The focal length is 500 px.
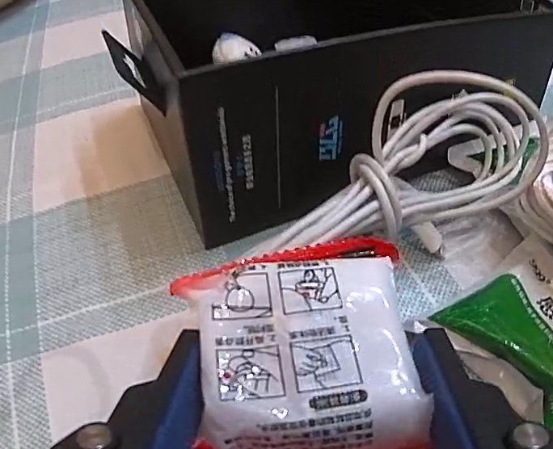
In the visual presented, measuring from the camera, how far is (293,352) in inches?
4.24

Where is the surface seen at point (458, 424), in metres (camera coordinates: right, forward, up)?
(0.033, 0.082, -0.037)

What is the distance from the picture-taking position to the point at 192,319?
16.7 centimetres

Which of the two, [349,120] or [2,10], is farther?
[2,10]

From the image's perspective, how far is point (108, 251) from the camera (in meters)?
0.189

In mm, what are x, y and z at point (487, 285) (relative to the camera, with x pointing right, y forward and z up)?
(73, 160, -22)

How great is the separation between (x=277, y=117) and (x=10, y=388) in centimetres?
13.0

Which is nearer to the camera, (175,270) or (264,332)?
(264,332)

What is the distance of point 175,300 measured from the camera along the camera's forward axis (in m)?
0.172

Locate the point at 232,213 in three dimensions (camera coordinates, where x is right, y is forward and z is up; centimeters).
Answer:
(-1.6, 18.0, 0.4)

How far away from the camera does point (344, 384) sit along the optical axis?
10.2 cm

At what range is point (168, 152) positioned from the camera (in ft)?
0.661

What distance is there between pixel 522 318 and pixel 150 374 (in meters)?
0.123

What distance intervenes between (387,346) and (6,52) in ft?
1.193

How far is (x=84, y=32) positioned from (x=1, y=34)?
94 mm

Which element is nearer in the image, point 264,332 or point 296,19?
point 264,332

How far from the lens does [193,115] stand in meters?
0.146

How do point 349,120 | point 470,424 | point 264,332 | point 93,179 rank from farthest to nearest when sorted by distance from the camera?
point 93,179 > point 349,120 > point 264,332 > point 470,424

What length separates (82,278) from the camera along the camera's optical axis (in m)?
0.180

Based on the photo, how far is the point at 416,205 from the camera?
0.164 m

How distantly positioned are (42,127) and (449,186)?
0.216 meters

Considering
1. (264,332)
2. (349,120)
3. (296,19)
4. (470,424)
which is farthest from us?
(296,19)

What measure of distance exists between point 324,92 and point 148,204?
0.092 meters
